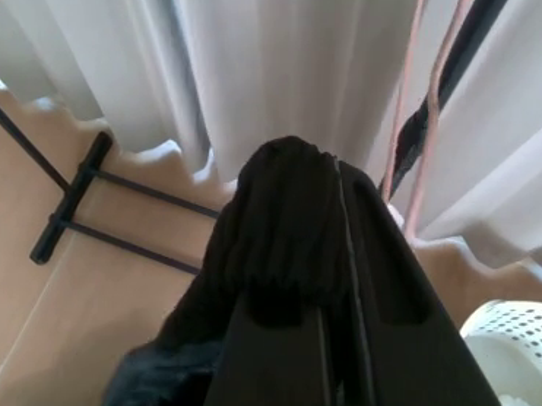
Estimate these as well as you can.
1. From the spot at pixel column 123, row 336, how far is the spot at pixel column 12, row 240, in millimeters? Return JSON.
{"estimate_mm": 420}
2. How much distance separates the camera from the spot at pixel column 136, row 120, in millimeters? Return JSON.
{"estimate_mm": 1258}
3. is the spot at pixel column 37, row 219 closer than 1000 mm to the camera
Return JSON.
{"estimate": false}
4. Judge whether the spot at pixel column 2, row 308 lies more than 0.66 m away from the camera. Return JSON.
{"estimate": true}
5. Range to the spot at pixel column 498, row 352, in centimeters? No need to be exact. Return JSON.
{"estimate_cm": 116}
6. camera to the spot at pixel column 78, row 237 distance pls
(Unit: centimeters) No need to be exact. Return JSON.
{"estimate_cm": 132}
